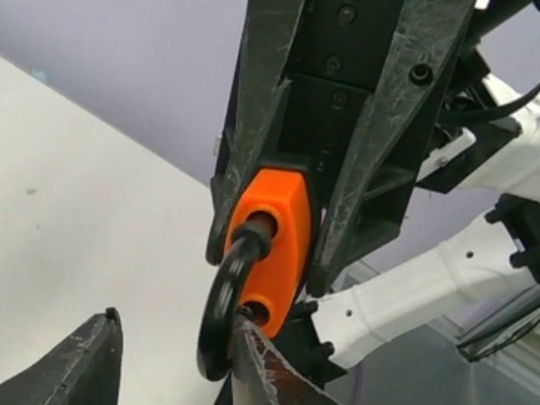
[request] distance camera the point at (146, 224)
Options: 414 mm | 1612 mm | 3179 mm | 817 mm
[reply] 817 mm
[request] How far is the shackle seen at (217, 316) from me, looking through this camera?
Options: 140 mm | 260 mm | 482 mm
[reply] 140 mm
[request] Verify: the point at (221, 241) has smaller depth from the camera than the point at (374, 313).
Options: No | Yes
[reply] Yes
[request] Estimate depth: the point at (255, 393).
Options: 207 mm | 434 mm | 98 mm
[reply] 98 mm
